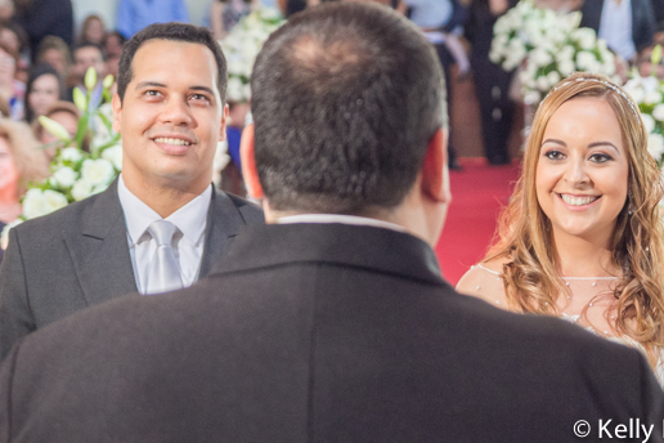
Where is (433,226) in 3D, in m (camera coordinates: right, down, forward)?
(0.12, 0.01, 1.12)

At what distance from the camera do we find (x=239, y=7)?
33.7ft

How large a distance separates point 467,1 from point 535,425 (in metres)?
10.8

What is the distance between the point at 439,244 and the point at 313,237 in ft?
19.0

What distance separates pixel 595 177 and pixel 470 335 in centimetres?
140

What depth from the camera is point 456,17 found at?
9.94 meters

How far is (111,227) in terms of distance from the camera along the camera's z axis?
2.04m

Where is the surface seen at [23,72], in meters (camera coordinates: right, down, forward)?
(-2.82, -1.36, 8.65)

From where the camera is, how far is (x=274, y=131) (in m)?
1.04

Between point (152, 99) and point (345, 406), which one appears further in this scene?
point (152, 99)

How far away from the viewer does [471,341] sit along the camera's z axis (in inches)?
38.4

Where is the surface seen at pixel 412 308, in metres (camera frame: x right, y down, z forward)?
(0.08, 0.09, 0.99)

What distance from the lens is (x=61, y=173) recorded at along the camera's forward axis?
3.06 m

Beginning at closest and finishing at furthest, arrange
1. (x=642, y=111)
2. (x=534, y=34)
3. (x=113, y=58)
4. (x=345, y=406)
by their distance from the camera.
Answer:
1. (x=345, y=406)
2. (x=642, y=111)
3. (x=534, y=34)
4. (x=113, y=58)

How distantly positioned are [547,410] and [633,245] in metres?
1.50

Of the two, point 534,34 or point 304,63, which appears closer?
point 304,63

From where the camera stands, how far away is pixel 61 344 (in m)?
1.04

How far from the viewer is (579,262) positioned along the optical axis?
2.39 m

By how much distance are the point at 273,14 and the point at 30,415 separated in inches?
253

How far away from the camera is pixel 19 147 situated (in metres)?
4.31

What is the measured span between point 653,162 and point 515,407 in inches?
62.6

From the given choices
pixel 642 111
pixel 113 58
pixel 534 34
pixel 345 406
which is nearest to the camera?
pixel 345 406

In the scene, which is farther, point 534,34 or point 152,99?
point 534,34
